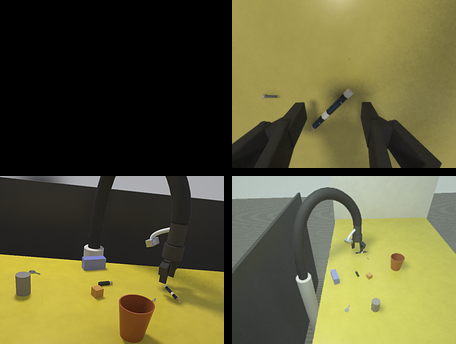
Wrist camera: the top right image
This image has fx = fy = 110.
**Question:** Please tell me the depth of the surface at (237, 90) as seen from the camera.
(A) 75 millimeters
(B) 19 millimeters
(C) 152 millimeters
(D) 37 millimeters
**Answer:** (C) 152 millimeters

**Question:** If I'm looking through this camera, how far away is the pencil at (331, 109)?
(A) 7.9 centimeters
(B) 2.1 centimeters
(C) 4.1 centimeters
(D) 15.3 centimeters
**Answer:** (D) 15.3 centimeters

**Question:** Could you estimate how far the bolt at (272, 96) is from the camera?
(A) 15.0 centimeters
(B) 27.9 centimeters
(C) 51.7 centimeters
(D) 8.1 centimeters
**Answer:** (A) 15.0 centimeters

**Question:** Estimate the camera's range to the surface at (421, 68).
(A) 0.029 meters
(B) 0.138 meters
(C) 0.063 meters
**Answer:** (B) 0.138 meters

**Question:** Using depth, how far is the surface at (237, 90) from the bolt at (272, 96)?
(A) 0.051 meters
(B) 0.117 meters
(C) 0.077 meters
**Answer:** (A) 0.051 meters

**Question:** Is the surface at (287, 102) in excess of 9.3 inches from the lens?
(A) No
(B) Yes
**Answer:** (A) No

